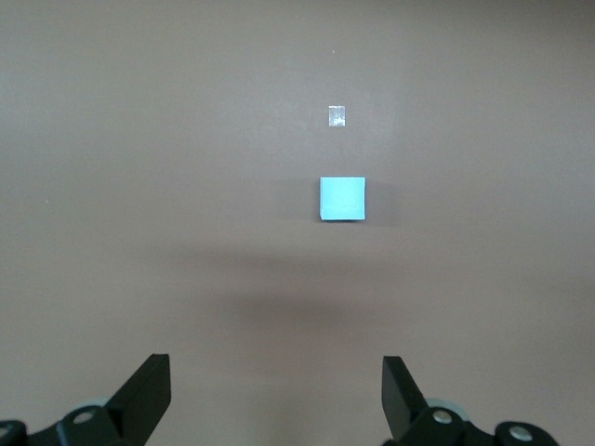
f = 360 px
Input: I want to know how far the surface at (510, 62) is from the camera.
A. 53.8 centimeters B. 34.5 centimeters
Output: A
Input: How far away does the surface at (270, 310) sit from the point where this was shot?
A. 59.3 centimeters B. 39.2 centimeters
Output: A
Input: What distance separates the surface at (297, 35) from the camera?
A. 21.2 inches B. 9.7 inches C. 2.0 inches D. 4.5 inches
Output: A
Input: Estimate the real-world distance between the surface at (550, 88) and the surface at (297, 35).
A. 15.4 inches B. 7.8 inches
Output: A
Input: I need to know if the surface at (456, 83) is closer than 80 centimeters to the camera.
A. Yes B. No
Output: A
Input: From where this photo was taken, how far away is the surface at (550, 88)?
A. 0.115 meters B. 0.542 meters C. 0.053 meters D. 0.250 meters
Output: B
